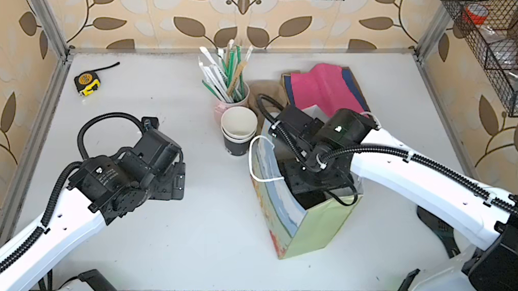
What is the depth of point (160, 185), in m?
0.677
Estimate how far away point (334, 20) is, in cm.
117.3
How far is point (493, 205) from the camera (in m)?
0.435
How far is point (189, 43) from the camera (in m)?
1.229
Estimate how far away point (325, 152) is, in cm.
52.8
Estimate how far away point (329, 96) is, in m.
1.024
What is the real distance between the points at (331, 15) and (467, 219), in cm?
80.7
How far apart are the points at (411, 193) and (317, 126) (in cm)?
16.8
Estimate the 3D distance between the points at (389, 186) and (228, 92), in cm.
51.9
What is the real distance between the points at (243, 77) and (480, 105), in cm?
64.0
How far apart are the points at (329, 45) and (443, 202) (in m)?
0.849
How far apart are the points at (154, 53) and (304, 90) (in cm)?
49.4
